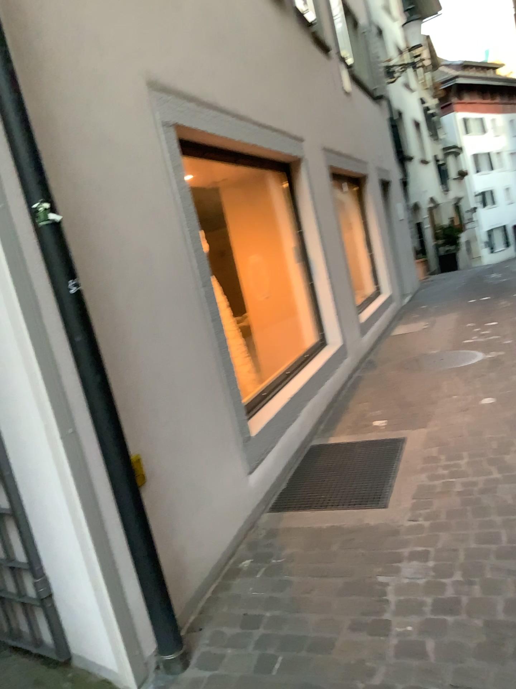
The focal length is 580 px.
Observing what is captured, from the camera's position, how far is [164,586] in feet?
6.62

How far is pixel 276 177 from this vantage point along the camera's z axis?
14.8 ft

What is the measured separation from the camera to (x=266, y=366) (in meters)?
3.75

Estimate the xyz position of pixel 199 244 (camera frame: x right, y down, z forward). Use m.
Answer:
(-0.29, -0.46, 2.85)

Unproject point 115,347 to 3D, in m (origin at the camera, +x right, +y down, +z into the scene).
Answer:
(-0.52, 0.04, 2.13)

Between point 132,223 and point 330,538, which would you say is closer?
point 132,223

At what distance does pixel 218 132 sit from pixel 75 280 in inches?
73.2

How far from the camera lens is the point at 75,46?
7.11ft

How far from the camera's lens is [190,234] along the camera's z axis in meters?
2.77

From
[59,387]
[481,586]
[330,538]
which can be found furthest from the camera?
[330,538]

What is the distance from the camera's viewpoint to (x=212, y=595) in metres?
2.38

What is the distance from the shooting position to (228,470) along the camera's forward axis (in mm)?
2775

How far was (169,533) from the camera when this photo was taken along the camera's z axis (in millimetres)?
2203

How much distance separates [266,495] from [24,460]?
1452mm

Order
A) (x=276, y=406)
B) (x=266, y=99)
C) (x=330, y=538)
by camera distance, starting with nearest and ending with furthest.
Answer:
(x=330, y=538), (x=276, y=406), (x=266, y=99)

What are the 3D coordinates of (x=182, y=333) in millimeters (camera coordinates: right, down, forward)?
(-329, -14, 2559)

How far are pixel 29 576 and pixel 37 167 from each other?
5.03 ft

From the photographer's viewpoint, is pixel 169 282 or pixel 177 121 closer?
pixel 169 282

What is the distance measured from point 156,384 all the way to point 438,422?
2159mm

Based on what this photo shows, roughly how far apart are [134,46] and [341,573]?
8.03ft

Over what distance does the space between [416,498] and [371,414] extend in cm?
140

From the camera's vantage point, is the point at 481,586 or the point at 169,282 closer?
the point at 481,586

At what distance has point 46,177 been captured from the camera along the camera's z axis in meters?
1.93
